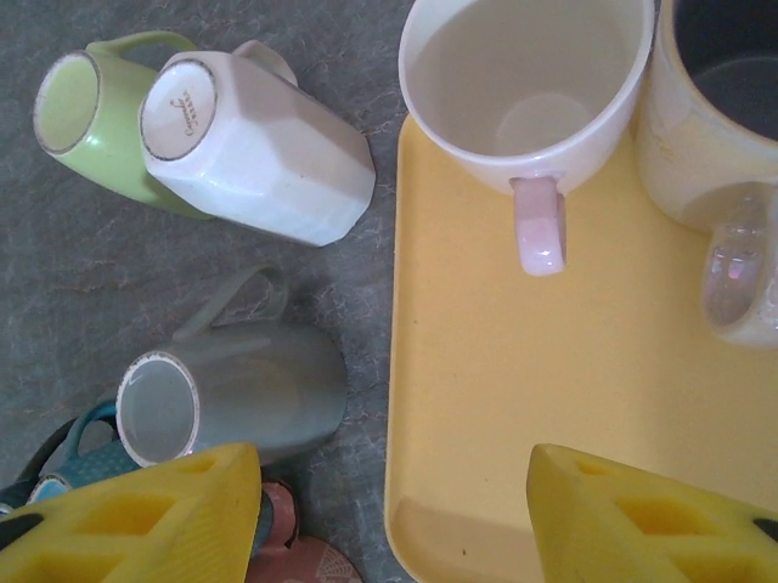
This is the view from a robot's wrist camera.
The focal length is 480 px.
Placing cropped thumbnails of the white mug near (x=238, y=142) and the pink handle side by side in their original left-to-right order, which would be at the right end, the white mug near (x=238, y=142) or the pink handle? the pink handle
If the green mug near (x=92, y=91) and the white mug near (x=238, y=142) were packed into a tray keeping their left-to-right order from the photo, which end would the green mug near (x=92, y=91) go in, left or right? left
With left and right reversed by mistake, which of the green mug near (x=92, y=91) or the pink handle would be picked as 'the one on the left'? the pink handle
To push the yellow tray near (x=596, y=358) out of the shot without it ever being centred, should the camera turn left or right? left
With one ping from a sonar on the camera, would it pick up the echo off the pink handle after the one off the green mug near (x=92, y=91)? no
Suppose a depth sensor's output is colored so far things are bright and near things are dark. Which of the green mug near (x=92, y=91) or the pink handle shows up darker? the pink handle
